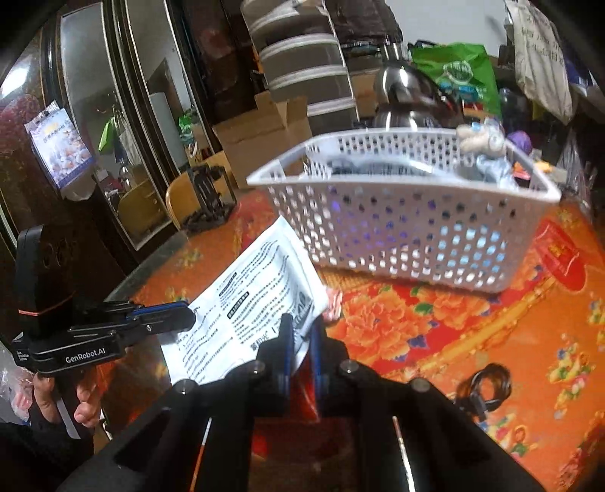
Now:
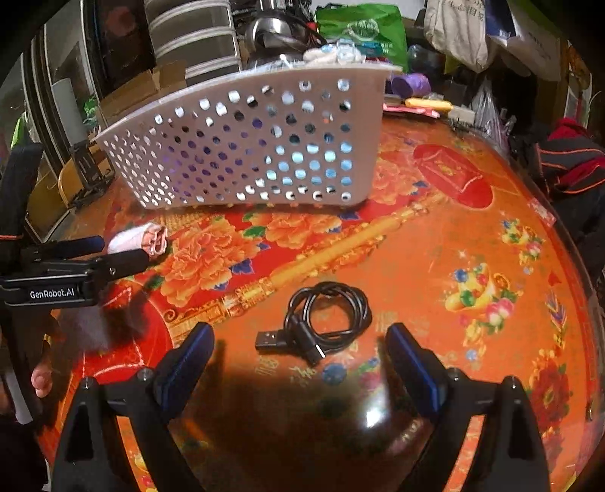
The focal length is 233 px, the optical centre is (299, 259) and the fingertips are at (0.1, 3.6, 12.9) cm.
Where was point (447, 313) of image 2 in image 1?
[549, 384]
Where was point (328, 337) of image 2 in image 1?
[486, 403]
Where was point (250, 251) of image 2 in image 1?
[423, 327]
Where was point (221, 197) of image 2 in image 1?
[393, 271]
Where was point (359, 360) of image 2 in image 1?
[496, 418]
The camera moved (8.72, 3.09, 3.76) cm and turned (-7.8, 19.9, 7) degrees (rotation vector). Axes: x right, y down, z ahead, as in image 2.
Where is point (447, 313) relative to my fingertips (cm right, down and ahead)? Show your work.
Same point in image 1: (549, 384)
Lens distortion: too large to triangulate
Depth ≈ 12.8 cm
Right of the camera ≈ 9.8 cm
Down from the camera ≈ 3.5 cm
Offset = (right, down, depth) − fingertips = (9.8, 3.5, 12.8) − (0.1, 3.6, 12.9) = (9.7, -0.1, -0.1) cm
Would the fingertips close on that exact spot? no
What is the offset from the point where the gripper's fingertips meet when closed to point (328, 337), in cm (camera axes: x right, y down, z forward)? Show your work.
Same point in image 1: (486, 403)
Lens distortion: too large to triangulate
Depth ≈ 12.0 cm
Right of the camera ≈ 1.5 cm
Down from the camera ≈ 4.2 cm
Offset = (right, down, depth) − fingertips = (1.5, 4.2, 12.0) − (0.1, 3.6, 12.9) = (1.4, 0.6, -0.9) cm
Would the fingertips close on that exact spot? yes
